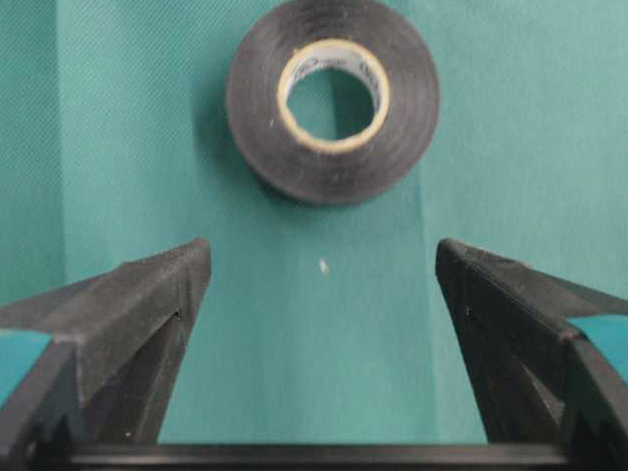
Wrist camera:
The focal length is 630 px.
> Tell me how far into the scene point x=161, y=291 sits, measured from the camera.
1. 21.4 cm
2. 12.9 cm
2
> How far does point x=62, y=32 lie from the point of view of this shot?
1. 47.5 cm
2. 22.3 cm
2
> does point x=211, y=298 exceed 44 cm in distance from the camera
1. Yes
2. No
2
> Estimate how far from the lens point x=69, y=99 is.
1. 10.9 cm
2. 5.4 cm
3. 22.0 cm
3
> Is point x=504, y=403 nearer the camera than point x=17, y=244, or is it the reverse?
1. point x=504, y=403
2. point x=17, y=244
1
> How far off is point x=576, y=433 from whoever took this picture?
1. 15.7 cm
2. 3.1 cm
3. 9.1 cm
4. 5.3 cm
3
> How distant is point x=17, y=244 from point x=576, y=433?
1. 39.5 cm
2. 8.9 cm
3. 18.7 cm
3
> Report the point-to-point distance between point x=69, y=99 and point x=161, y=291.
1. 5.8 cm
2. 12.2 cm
2
